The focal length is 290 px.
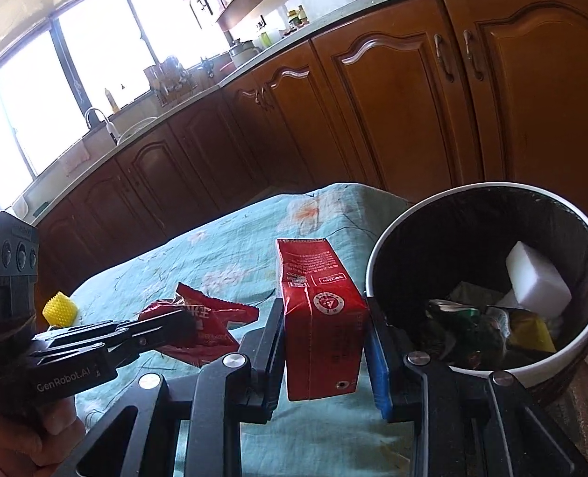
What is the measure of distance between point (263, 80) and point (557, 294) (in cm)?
115.5

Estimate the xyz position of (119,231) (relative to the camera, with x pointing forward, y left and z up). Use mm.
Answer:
(1346, 945, 33)

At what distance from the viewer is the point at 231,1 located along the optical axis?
1187mm

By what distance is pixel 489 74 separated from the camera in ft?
1.264

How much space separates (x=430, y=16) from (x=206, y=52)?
1816mm

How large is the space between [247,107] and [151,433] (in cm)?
141.2

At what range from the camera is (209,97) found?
1356 millimetres

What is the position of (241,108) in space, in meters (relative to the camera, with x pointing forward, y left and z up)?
(1.338, 0.280, 0.656)

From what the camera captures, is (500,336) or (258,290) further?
(258,290)

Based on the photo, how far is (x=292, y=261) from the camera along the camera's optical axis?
13.5 centimetres

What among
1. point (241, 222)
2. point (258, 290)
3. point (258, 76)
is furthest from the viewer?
point (258, 76)

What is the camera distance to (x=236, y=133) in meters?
1.474

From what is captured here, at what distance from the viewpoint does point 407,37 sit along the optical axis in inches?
18.48

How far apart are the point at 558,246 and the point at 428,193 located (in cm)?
61.3

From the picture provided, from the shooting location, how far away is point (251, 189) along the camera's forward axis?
5.323ft

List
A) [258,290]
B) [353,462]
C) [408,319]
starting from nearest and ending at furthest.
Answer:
[353,462], [408,319], [258,290]

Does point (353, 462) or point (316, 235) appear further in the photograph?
point (316, 235)

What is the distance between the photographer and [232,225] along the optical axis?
1.474ft

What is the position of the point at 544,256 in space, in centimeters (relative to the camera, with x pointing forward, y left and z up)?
(19.4, -23.5, -1.9)

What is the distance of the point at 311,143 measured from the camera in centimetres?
106.4

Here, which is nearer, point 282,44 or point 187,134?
point 282,44

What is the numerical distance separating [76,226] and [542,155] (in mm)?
1864

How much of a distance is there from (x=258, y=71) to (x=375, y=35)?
612 mm
